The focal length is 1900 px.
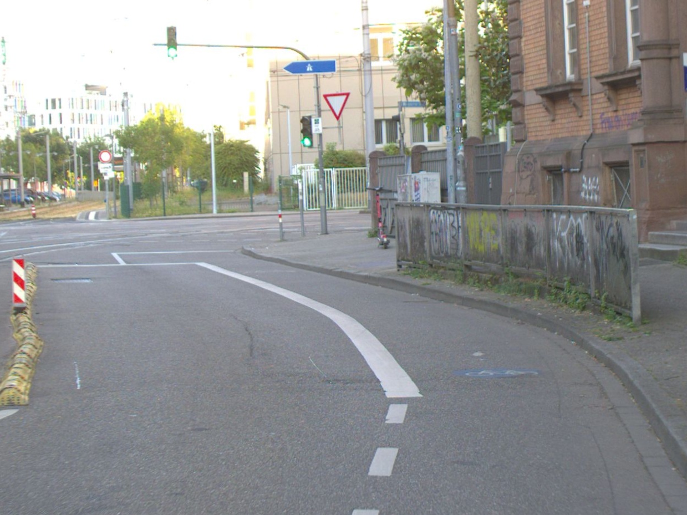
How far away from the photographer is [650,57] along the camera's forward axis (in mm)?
27348

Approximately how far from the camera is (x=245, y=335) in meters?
19.8

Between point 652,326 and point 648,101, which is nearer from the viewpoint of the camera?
point 652,326

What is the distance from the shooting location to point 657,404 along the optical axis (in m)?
12.6

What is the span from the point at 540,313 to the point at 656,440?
8.95 meters

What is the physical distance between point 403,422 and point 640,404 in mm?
1853

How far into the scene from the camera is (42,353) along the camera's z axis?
55.9ft

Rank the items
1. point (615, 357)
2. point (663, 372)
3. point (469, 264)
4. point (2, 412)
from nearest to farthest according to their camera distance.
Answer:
point (2, 412)
point (663, 372)
point (615, 357)
point (469, 264)

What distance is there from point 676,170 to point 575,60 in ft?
19.3

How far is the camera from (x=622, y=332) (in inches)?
689

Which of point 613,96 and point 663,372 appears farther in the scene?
point 613,96

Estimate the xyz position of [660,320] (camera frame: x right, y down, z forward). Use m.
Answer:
(2.94, 0.58, 17.81)

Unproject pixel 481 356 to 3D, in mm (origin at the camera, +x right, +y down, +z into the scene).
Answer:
(1201, 865, 16705)

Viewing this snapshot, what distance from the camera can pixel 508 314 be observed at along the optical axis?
21.7 m

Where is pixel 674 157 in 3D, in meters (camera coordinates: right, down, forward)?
(4.31, -1.30, 24.90)

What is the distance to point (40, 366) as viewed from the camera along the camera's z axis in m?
16.0

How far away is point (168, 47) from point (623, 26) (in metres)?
23.2

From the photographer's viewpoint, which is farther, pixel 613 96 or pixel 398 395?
pixel 613 96

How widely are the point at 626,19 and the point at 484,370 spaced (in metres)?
13.0

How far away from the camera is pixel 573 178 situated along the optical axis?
98.9 ft

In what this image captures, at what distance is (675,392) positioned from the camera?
42.4 feet

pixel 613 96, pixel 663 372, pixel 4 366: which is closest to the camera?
pixel 663 372

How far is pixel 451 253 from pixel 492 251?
2.27m
